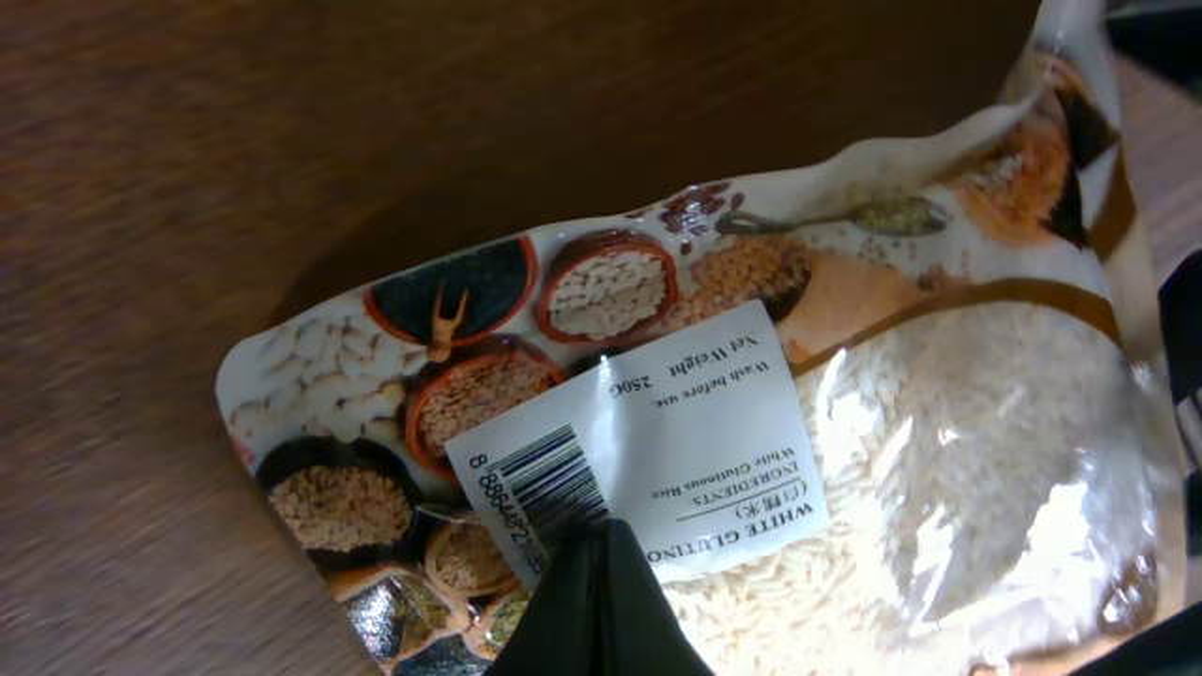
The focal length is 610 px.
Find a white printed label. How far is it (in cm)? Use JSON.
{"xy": [662, 444], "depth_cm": 8.8}
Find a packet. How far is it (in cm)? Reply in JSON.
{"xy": [932, 260], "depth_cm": 9.4}
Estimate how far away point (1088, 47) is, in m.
0.112
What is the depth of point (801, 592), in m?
0.093
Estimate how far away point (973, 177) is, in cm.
9.8
